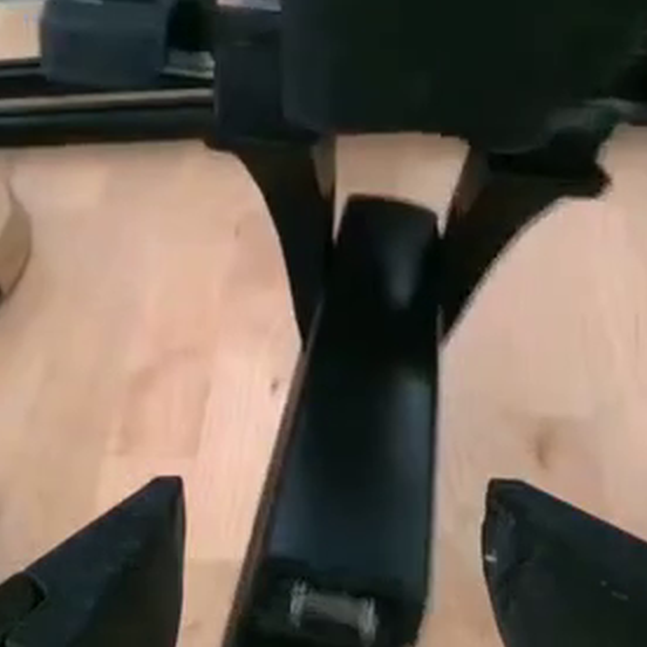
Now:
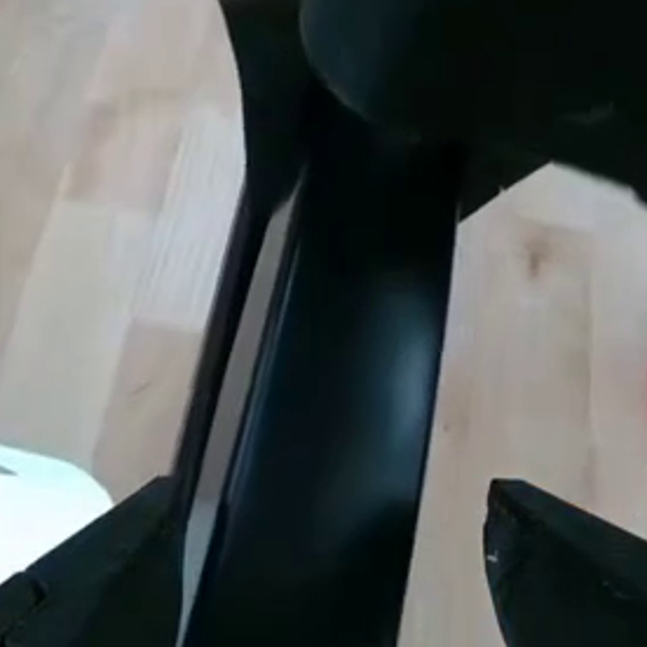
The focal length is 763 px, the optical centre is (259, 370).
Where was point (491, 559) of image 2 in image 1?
on the gripper
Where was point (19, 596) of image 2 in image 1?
on the gripper
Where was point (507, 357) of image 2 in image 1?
hidden
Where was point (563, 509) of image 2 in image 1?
on the gripper
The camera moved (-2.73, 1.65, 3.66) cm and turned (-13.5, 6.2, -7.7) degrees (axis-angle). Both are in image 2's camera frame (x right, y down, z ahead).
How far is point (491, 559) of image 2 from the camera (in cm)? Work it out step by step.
Match in image 1: it moves with the camera, so can't triangulate
Estimated depth ≈ 10.2 cm
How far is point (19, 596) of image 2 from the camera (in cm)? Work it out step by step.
Match in image 1: it moves with the camera, so can't triangulate
Estimated depth ≈ 7.0 cm
